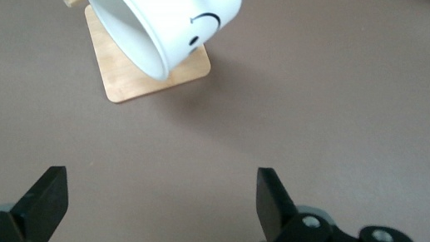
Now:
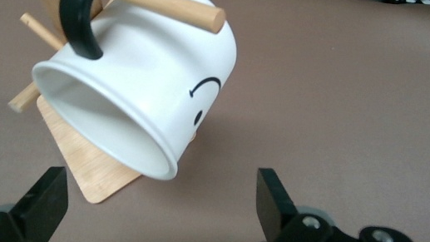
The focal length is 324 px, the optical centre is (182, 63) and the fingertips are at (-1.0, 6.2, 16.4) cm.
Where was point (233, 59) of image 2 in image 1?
[237, 5]
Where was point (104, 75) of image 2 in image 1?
out of view
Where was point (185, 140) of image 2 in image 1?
[178, 54]
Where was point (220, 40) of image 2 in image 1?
out of view
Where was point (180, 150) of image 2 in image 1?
[174, 60]
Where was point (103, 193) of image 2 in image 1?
[121, 96]
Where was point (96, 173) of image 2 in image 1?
[119, 79]
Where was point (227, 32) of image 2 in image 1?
out of view
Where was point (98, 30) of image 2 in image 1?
out of view
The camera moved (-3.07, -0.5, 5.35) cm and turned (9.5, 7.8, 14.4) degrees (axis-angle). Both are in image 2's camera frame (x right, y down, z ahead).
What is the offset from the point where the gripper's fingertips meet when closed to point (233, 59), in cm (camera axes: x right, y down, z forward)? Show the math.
In image 1: (237, 5)
Lens distortion: small
Corrected for the turn = (237, 5) rotated by (-9.5, -7.8, -14.4) degrees = (183, 53)
Shift in x = 183 − 233 = -50 px
Pixels from centre = 183 − 182 = 1 px
Depth = (focal length × move right − pixels from centre × move ahead) ÷ shift = (324 × (-3.07) − 1 × 5.35) ÷ (-50) = (-994.68 − 5.35) ÷ (-50) = -1000.03 ÷ (-50) = 20.0 cm
Right of the camera = (x − centre x) × depth ÷ focal length = (233 − 182) × 20.0 ÷ 324 = 3.1 cm
Down from the camera = (y − centre y) × depth ÷ focal length = (59 − 63) × 20.0 ÷ 324 = -0.2 cm
From the fingertips = (right, down, depth) − fingertips = (3.1, -0.2, 20.0) − (-1.0, 6.2, 16.4) = (4.1, -6.4, 3.6) cm
Is that point where the fingertips would close? no
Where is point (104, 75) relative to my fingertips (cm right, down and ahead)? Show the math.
In image 1: out of view, so can't triangulate
Depth ≈ 14.6 cm
Right of the camera = (x − centre x) × depth ÷ focal length = (104 − 182) × 14.6 ÷ 324 = -3.5 cm
Down from the camera = (y − centre y) × depth ÷ focal length = (75 − 63) × 14.6 ÷ 324 = 0.5 cm
From the fingertips = (right, down, depth) − fingertips = (-3.5, 0.5, 14.6) − (-1.0, 6.2, 16.4) = (-2.5, -5.7, -1.8) cm
Is that point where the fingertips would close? no
